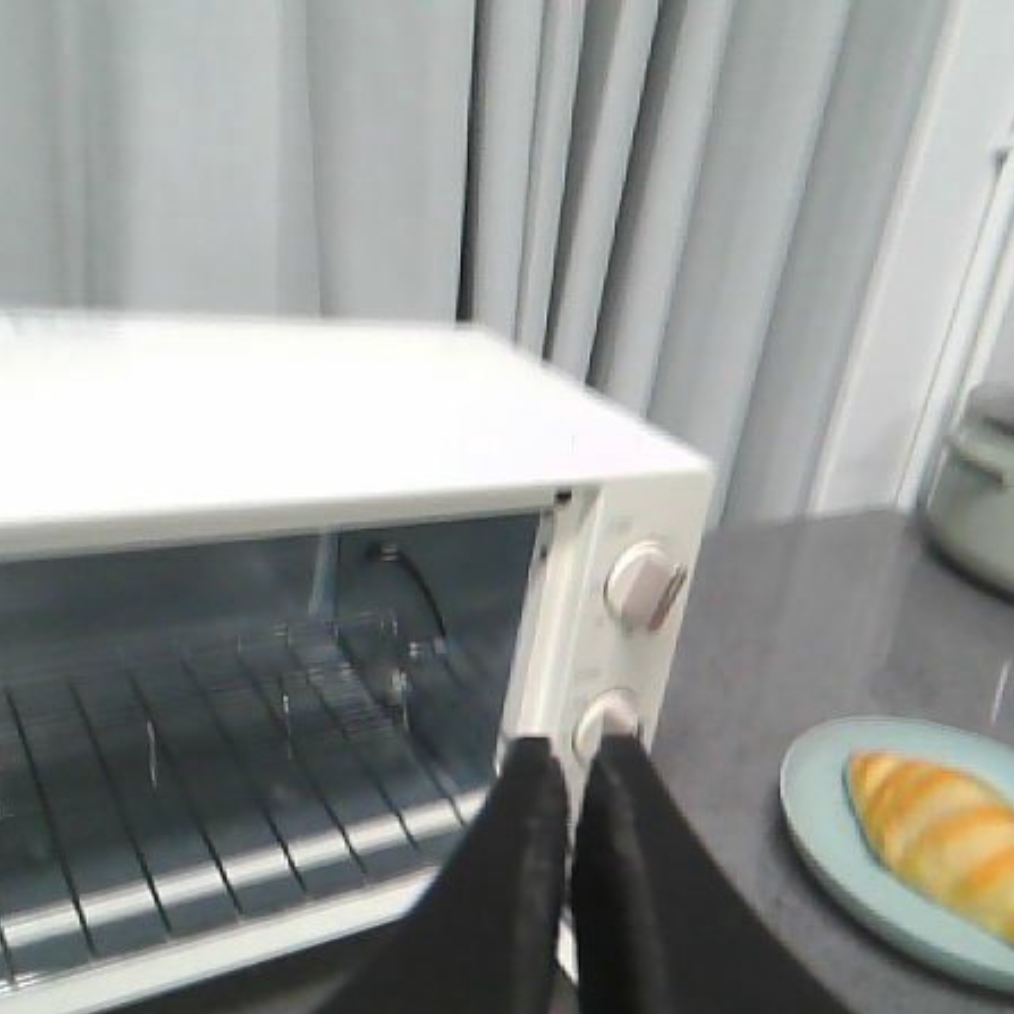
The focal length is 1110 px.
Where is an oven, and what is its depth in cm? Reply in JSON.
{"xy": [223, 595], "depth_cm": 56.4}
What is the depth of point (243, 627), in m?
0.574
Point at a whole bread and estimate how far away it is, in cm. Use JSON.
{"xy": [938, 826], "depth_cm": 56.1}
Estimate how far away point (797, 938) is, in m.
0.514
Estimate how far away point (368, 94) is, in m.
0.657
